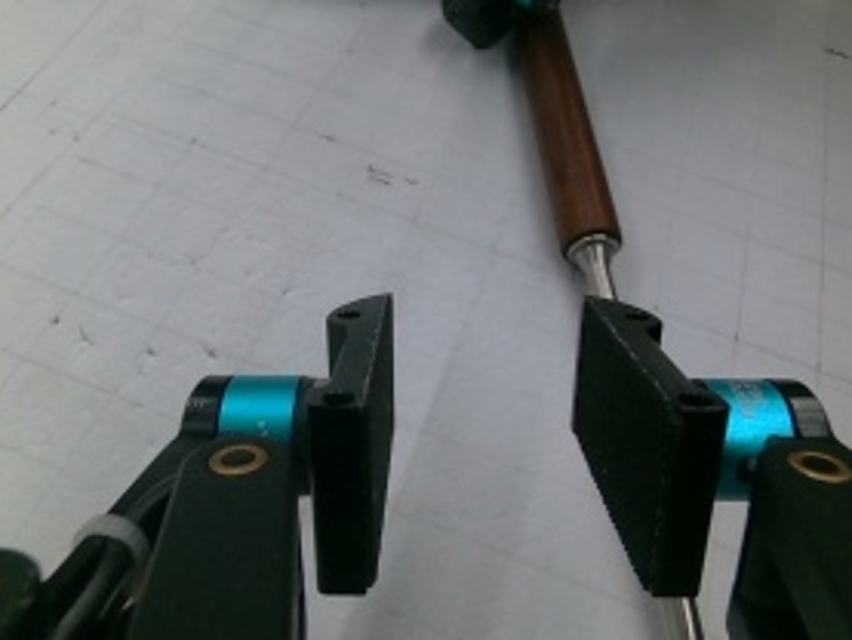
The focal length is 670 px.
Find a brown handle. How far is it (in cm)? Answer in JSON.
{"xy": [567, 146], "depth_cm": 19.8}
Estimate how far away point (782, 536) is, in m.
0.064
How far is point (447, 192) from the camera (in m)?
0.201
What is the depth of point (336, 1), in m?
0.242
